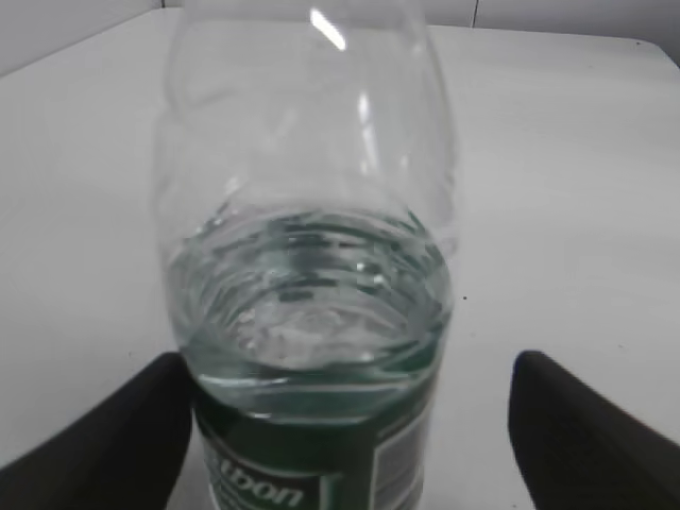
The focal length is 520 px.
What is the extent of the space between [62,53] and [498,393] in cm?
51.4

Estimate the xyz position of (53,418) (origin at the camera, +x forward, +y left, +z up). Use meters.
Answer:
(0.189, 0.103, -0.065)

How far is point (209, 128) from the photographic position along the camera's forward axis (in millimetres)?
383

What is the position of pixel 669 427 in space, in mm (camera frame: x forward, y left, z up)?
(189, -118, -68)

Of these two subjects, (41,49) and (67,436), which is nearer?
(67,436)

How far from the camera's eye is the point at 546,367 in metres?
0.107

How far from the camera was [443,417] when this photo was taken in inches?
7.54

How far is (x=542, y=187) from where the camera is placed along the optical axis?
323 mm

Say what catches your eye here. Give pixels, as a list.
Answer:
- bottle [307, 296]

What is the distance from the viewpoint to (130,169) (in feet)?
1.099

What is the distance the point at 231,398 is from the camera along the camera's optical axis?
3.89 inches

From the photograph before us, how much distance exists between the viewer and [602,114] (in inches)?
16.18

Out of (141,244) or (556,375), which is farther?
(141,244)

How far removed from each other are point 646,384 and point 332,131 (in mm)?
253

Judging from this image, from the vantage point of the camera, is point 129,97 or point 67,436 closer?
point 67,436

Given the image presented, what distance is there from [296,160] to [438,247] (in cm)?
12.1

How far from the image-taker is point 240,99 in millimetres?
423

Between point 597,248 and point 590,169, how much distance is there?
3.46 inches
